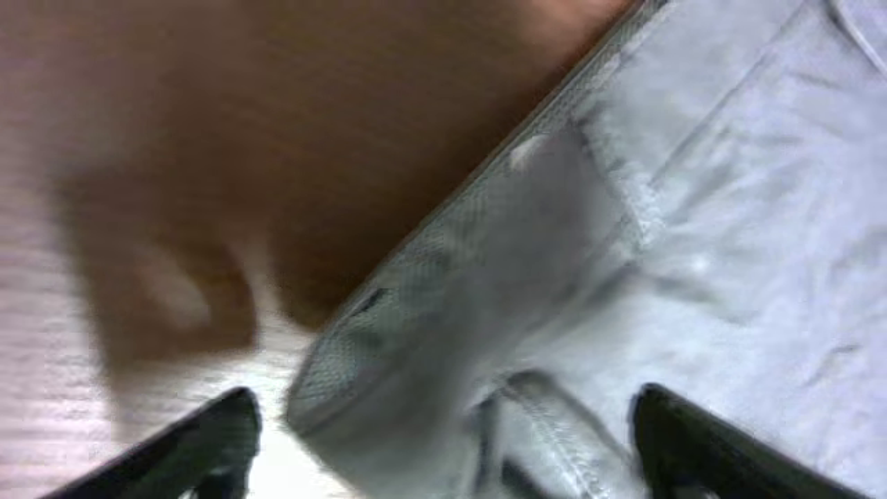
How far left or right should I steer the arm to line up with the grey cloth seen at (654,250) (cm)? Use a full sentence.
Laterally, the grey cloth lies away from the gripper tips by 7.9 centimetres right.
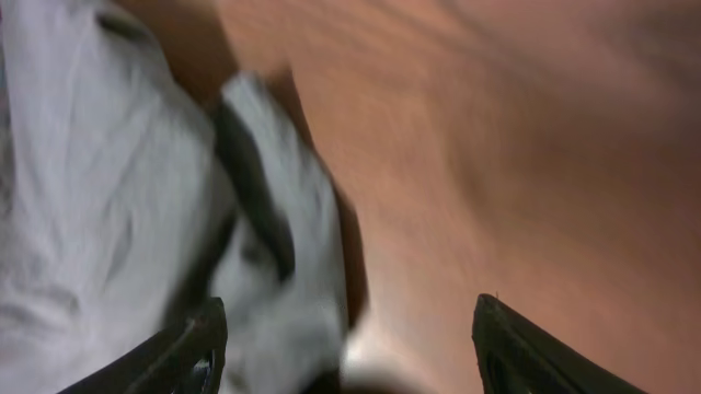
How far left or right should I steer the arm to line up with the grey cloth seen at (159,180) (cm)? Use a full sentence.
Laterally, the grey cloth lies away from the gripper tips by 11.3 centimetres left.
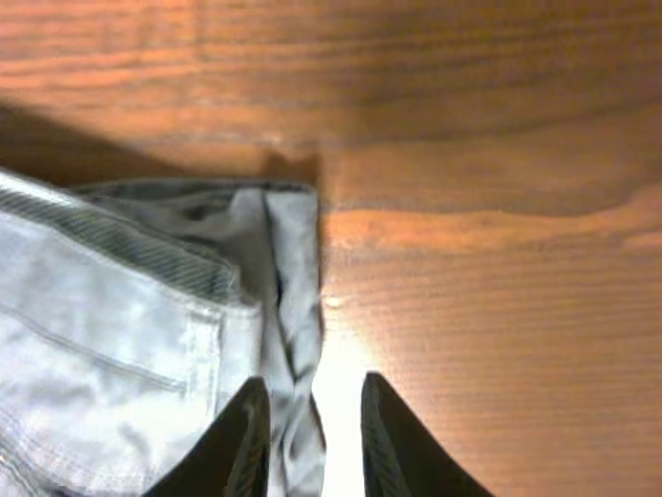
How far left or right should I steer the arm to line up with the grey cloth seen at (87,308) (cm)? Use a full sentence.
Laterally, the grey cloth lies away from the gripper tips by 9.7 centimetres left.
